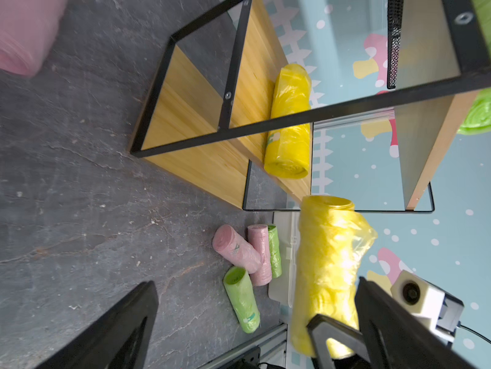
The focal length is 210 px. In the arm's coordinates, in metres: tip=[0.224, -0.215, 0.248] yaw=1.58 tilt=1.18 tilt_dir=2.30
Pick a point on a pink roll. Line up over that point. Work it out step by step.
Pink roll: pixel (229, 242)
Spot straight below the gripper: (49, 256)
Error right in the image: about 0.247 m
Error up in the image: about -0.006 m (measured parallel to the ground, though from here the point appears above the landing spot)
Image right, in the arm's axes = (cos(yaw), sin(yaw)) = (cos(1.58), sin(1.58)) = (-0.009, 1.000)
Image up, in the arm's axes = (-sin(yaw), cos(yaw)) = (-1.000, -0.009)
Move = error right * image right + error up * image up = 0.247 * (-0.009, 1.000) + (-0.006) * (-1.000, -0.009) = (0.004, 0.247) m
Goal = tip + move = (0.224, -0.215) + (0.004, 0.247) = (0.228, 0.032) m
Distance to move = sqrt(0.004^2 + 0.247^2) = 0.247 m
Lined up before moving (within 0.02 m)? 0.247 >= 0.02, so no
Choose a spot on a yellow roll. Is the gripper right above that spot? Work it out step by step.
Yellow roll: pixel (337, 235)
Spot straight below the gripper: (49, 256)
Error right in the image: about 0.095 m
Error up in the image: about 0.021 m
Image right, in the arm's axes = (cos(yaw), sin(yaw)) = (cos(1.58), sin(1.58)) = (-0.009, 1.000)
Image up, in the arm's axes = (-sin(yaw), cos(yaw)) = (-1.000, -0.009)
Move = error right * image right + error up * image up = 0.095 * (-0.009, 1.000) + 0.021 * (-1.000, -0.009) = (-0.022, 0.095) m
Goal = tip + move = (0.224, -0.215) + (-0.022, 0.095) = (0.202, -0.120) m
Distance to move = sqrt((-0.022)^2 + 0.095^2) = 0.098 m
Lined up (within 0.02 m)? 0.098 >= 0.02, so no
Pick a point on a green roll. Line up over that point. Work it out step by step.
Green roll: pixel (237, 279)
Spot straight below the gripper: (49, 256)
Error right in the image: about 0.297 m
Error up in the image: about -0.082 m
Image right, in the arm's axes = (cos(yaw), sin(yaw)) = (cos(1.58), sin(1.58)) = (-0.009, 1.000)
Image up, in the arm's axes = (-sin(yaw), cos(yaw)) = (-1.000, -0.009)
Move = error right * image right + error up * image up = 0.297 * (-0.009, 1.000) + (-0.082) * (-1.000, -0.009) = (0.079, 0.298) m
Goal = tip + move = (0.224, -0.215) + (0.079, 0.298) = (0.303, 0.083) m
Distance to move = sqrt(0.079^2 + 0.298^2) = 0.308 m
Lined up before moving (within 0.02 m)? 0.308 >= 0.02, so no
